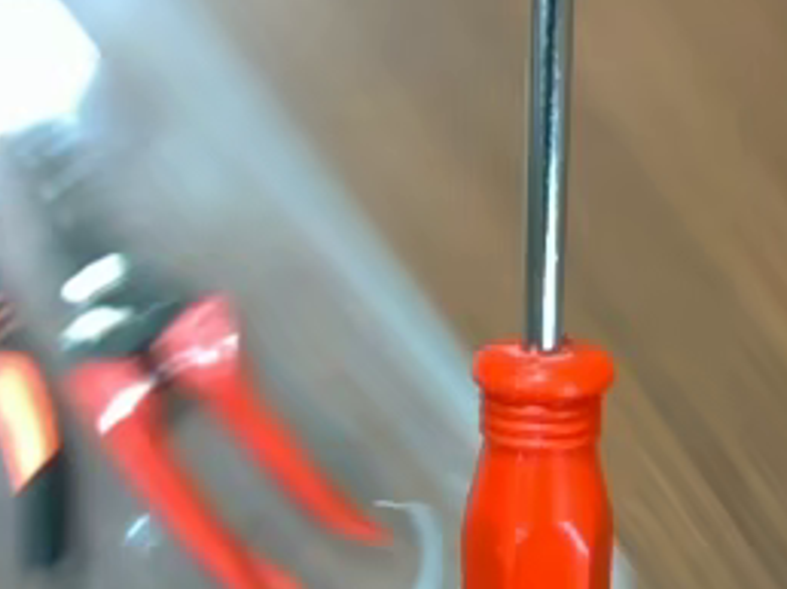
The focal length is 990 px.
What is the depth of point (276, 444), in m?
0.32
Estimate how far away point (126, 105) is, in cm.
31.6
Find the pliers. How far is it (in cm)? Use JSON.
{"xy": [150, 337], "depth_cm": 31.1}
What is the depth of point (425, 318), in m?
0.34
